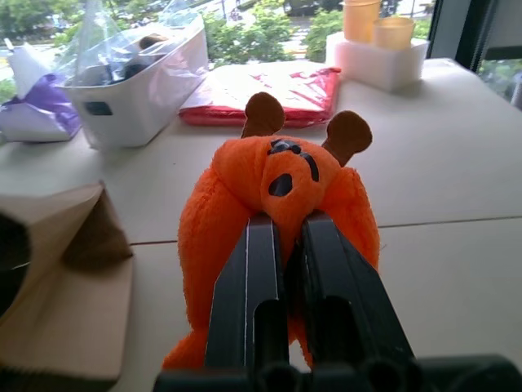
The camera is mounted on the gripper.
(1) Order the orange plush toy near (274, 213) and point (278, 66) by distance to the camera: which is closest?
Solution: orange plush toy near (274, 213)
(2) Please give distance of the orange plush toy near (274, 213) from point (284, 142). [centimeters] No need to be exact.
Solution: 3
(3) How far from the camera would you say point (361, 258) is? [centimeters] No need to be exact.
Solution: 7
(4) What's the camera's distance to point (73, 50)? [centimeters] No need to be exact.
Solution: 43
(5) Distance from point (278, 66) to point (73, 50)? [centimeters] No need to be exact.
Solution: 31
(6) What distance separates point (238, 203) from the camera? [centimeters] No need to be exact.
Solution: 11
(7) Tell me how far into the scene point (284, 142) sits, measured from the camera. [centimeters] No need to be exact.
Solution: 11
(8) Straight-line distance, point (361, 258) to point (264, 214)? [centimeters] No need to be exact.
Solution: 3
